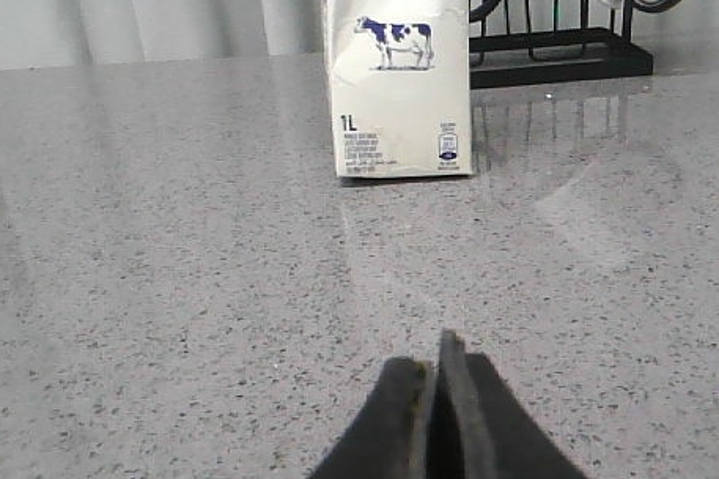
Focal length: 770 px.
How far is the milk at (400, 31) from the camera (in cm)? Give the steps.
Actual span: about 7.2 cm
Edge pixels: (324, 34), (467, 29)
Apparent span = sqrt((467 - 324)^2 + (34 - 29)^2) = 143 px
Depth = focal length * actual span / apparent span = 770 * 7.2 / 143 = 38.8 cm
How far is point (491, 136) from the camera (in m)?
0.492
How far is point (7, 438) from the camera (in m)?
0.245
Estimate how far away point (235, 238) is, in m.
0.372
